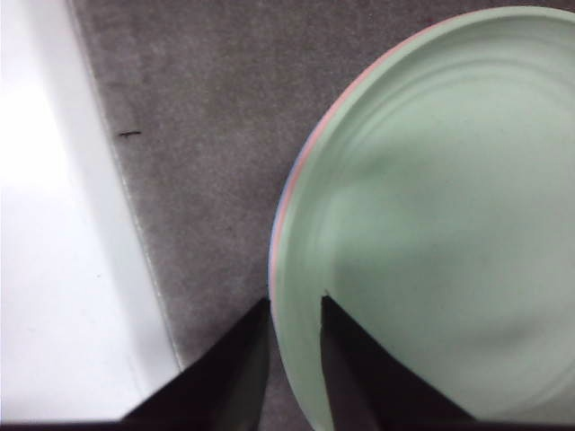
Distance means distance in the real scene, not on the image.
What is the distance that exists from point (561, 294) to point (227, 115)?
6.89 inches

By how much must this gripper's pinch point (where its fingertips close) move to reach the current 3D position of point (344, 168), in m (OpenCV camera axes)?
(0.017, -0.046, 0.023)

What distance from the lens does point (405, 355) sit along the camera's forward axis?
17.6cm

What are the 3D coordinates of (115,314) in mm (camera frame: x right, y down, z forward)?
(-75, 42, 170)

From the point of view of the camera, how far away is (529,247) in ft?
0.606

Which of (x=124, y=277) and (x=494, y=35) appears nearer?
(x=494, y=35)

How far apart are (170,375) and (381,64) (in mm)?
153

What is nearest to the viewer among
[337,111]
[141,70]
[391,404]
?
[391,404]

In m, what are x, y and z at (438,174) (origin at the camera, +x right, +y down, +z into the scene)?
(0.058, -0.016, 0.163)

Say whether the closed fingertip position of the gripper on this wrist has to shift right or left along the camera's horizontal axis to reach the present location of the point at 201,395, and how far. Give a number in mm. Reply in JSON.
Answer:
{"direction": "left", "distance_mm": 18}

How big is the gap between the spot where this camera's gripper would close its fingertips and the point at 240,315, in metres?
0.065

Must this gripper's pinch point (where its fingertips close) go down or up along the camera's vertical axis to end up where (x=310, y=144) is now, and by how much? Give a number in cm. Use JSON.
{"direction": "up", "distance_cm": 5.4}

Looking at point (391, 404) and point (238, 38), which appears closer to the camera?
point (391, 404)

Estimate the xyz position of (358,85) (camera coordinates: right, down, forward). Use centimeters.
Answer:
(2.1, -4.3, 13.5)

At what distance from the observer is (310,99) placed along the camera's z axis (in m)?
0.174

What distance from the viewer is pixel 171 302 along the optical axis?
174 mm

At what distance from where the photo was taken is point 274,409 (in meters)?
0.186

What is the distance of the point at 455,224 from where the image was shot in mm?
172

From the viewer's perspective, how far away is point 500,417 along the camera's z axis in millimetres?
193

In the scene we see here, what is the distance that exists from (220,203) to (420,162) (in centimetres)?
8.3

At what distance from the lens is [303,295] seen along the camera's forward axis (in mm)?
146

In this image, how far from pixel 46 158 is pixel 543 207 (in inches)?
8.24

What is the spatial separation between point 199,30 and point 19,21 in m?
0.065

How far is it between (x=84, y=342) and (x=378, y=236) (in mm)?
129

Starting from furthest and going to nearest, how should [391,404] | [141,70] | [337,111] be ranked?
[141,70]
[337,111]
[391,404]

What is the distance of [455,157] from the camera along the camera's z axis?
0.532ft

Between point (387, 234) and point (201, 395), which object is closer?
point (201, 395)
